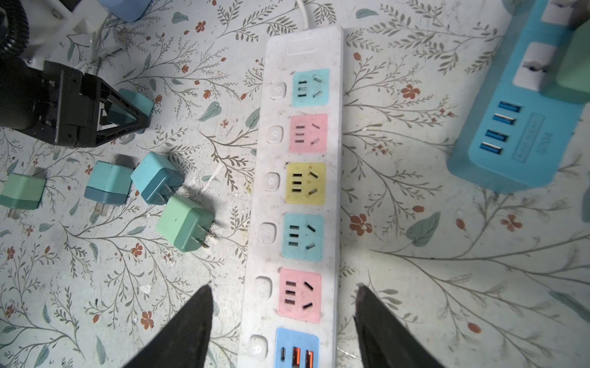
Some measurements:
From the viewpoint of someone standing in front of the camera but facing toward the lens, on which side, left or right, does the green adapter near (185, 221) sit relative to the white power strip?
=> right
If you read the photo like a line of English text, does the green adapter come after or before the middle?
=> before
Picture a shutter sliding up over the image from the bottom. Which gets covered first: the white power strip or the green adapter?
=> the white power strip
